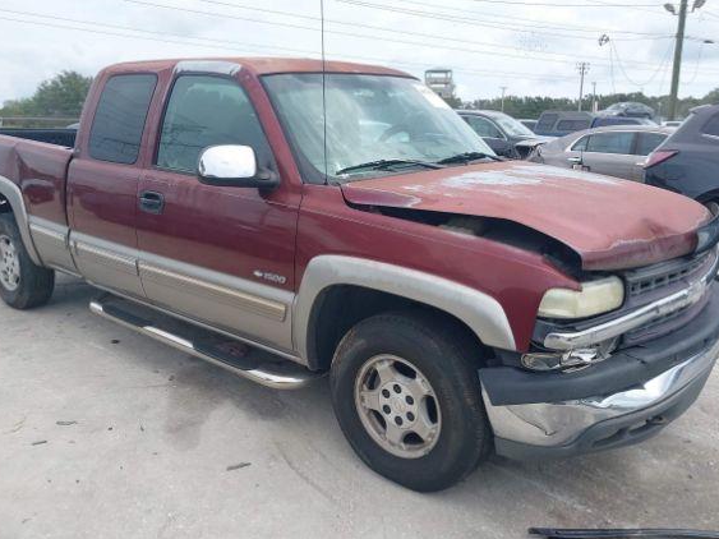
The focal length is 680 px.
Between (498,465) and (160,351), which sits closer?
(498,465)

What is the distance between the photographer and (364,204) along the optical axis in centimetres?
309

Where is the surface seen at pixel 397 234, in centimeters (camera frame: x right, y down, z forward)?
(16, -15, 292)

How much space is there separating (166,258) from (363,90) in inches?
59.5

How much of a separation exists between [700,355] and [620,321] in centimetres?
62

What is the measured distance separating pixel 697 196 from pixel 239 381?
15.8ft

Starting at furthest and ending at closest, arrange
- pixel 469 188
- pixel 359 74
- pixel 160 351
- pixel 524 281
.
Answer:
pixel 160 351, pixel 359 74, pixel 469 188, pixel 524 281

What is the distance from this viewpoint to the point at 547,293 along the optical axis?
8.33 ft

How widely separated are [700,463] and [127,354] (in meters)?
3.65

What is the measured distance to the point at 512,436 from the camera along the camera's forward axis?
8.93 ft

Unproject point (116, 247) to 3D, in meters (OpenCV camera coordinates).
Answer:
(-1.56, -0.14, 4.36)

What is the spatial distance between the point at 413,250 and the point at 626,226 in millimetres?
876

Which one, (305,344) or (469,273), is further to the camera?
(305,344)

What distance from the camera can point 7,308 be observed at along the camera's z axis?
5.88 m

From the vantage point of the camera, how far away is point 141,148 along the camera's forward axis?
415cm

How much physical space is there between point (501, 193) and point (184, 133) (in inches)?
76.5

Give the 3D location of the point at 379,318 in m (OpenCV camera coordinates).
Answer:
(0.09, 0.22, 3.11)

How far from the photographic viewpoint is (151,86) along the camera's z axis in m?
4.23

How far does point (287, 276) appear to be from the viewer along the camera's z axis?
3.37 meters

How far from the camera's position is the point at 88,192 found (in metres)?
4.47

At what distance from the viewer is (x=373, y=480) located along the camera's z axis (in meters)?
3.27

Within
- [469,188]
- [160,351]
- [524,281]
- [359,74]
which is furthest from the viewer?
[160,351]

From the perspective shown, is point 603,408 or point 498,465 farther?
point 498,465
